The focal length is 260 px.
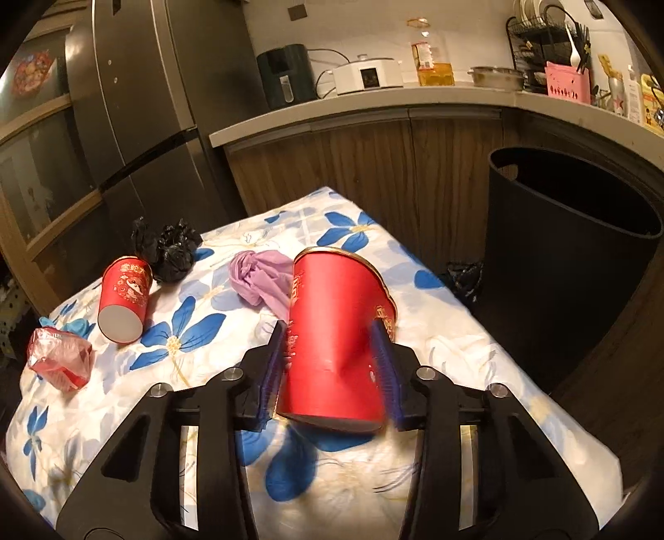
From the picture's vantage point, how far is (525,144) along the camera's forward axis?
51.4cm

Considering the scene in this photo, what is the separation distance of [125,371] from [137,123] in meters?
0.855

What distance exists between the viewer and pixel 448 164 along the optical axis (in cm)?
66.4

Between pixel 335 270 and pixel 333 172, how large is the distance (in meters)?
0.689

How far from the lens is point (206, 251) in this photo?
325mm

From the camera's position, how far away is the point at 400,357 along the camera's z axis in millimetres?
90

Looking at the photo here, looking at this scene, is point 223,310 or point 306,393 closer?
point 306,393

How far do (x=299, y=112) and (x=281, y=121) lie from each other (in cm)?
6.1

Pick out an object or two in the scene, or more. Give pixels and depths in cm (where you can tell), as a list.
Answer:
- smooth red paper cup (332,345): 10.6 cm
- matt black plastic bin (560,266)
- glossy floral cloth (187,332): 19.1 cm

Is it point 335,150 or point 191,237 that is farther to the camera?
point 335,150

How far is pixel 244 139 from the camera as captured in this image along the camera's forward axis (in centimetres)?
72.7

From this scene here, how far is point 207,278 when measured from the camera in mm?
260

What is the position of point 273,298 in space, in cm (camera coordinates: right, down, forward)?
(-4.4, 2.8, 19.7)

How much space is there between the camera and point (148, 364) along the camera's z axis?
6.54 inches

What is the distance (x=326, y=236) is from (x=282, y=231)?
0.070m

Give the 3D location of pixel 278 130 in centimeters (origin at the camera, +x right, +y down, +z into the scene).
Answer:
(-15.6, -41.4, 69.7)

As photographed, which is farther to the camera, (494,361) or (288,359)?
(494,361)

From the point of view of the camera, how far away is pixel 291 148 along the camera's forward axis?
0.729 m
